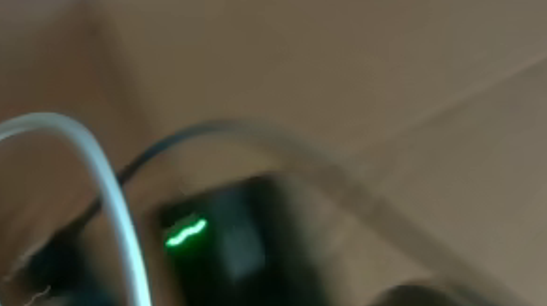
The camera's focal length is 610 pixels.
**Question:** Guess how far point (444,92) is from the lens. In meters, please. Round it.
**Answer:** 0.78 meters

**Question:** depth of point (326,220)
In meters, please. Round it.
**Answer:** 0.83 meters

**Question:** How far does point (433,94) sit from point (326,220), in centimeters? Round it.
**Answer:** 21 centimeters

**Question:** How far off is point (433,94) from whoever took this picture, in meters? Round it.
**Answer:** 0.78 meters

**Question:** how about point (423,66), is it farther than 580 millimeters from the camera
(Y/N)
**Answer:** Y

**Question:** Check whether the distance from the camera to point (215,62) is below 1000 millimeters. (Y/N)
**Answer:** Y

